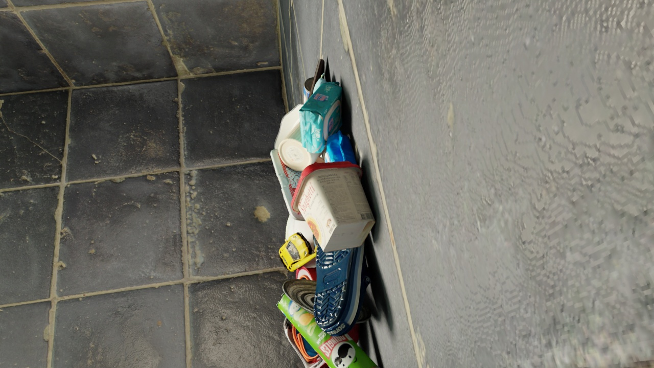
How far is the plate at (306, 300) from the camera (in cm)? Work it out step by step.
Opposite edges: (284, 281), (364, 322)
Actual size parallel to the image plane ≈ 17.2 cm
Apparent size = √((364 − 284)² + (322 − 281)²) = 90 px
Focal length ≈ 470 px
Depth = focal length × actual size ÷ apparent size = 470 × 17.2 ÷ 90 = 89.8 cm
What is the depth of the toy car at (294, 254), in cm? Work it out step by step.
Opposite edges: (281, 261), (309, 243)
Actual size parallel to the image plane ≈ 7.9 cm
Apparent size = √((309 − 281)² + (261 − 243)²) = 33 px
Depth = focal length × actual size ÷ apparent size = 470 × 7.9 ÷ 33 = 112.5 cm
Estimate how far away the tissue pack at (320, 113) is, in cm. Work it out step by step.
Opposite edges: (320, 83), (320, 153)
Actual size parallel to the image plane ≈ 13.7 cm
Apparent size = 153 − 83 = 70 px
Depth = focal length × actual size ÷ apparent size = 470 × 13.7 ÷ 70 = 92.0 cm
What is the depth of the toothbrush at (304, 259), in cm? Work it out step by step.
Opposite edges: (289, 270), (315, 256)
Actual size parallel to the image plane ≈ 6.4 cm
Apparent size = √((315 − 289)² + (270 − 256)²) = 30 px
Depth = focal length × actual size ÷ apparent size = 470 × 6.4 ÷ 30 = 100.3 cm
